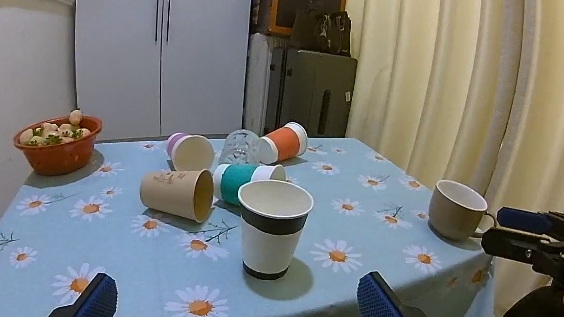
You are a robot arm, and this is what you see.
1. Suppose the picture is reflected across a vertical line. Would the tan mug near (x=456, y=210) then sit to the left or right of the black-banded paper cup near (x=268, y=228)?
left
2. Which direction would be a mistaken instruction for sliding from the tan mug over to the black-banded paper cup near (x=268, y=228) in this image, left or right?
right
